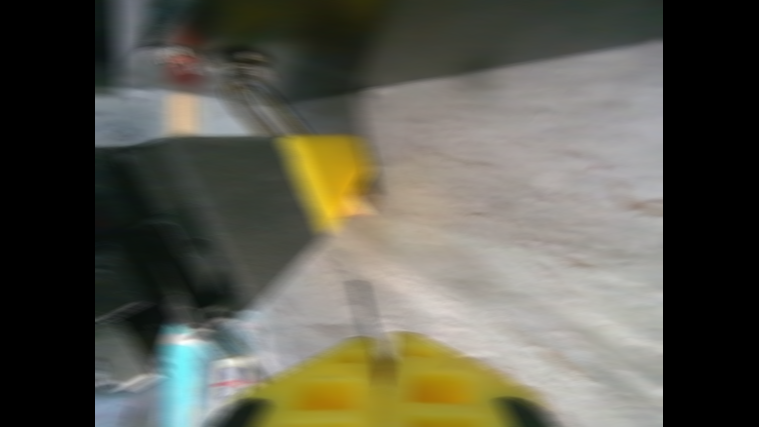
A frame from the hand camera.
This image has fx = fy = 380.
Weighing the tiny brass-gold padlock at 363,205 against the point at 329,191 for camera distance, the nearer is the point at 329,191.
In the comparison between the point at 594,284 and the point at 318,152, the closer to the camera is the point at 594,284.
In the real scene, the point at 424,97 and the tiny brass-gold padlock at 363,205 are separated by 5.0 cm, point to point.
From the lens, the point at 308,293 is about 21.2 cm away.
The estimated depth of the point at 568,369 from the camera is 10.3 cm.
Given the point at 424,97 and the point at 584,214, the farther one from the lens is the point at 424,97.
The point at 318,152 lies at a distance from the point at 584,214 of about 8.6 cm.
